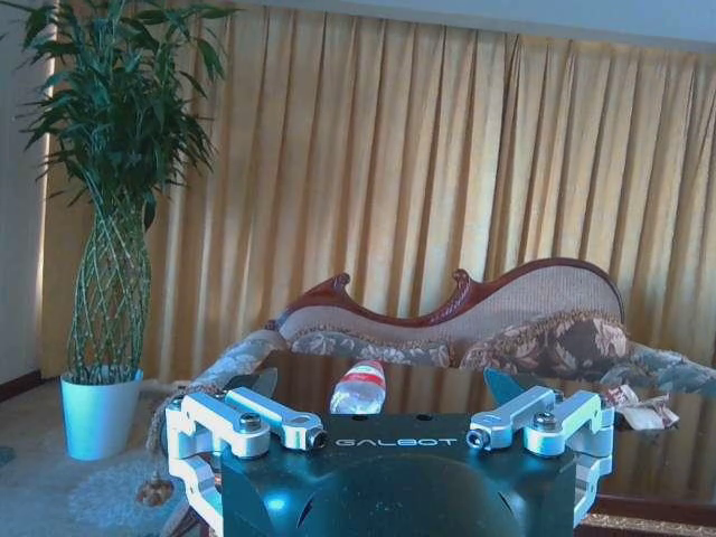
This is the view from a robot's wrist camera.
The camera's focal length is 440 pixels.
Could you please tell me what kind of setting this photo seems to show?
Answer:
It appears to be an indoor sitting area with a sofa and a dark, glossy table.
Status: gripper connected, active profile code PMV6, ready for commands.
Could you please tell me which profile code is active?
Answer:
The active profile code is PMV6.
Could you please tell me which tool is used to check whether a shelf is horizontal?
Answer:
A spirit level
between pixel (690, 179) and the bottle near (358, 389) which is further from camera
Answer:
pixel (690, 179)
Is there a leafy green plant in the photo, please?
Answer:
Yes, there is a leafy green plant on the left.
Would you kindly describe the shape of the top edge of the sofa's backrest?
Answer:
The top edge is curved and wavy, with scrolled details.
